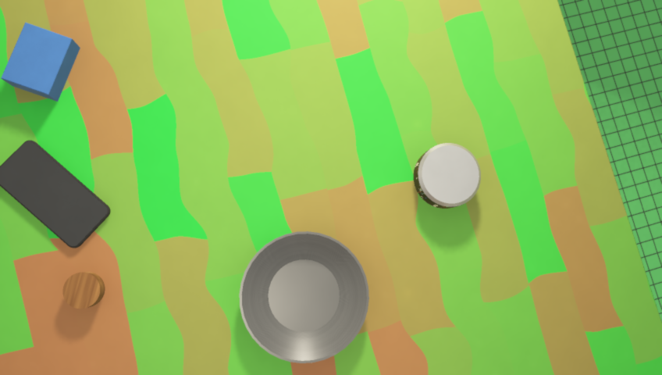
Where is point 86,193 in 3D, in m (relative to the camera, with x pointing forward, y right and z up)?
(0.750, -0.311, -0.007)

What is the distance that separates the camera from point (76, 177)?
2.492ft

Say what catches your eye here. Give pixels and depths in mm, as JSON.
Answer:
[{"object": "can", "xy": [446, 176], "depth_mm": 773}, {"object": "phone", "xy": [52, 194], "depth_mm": 746}, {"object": "cylinder", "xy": [83, 290], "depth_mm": 723}, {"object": "box", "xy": [40, 62], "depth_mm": 739}]

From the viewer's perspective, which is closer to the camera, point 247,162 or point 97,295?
point 97,295

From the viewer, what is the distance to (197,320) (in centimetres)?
75.3

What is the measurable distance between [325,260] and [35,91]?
42.6 centimetres

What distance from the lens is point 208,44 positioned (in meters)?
0.798

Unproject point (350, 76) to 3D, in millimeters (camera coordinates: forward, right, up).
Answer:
(812, 26, 153)

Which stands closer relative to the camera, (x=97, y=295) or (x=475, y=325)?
(x=97, y=295)

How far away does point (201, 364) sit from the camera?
0.747 meters

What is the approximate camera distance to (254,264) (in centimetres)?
74.8

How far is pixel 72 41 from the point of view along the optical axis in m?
0.751

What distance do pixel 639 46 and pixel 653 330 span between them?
4.451ft

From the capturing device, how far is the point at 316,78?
0.807 m

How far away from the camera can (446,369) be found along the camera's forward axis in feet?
2.551

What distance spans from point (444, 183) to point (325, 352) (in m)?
0.264

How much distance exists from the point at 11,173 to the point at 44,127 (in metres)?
0.071
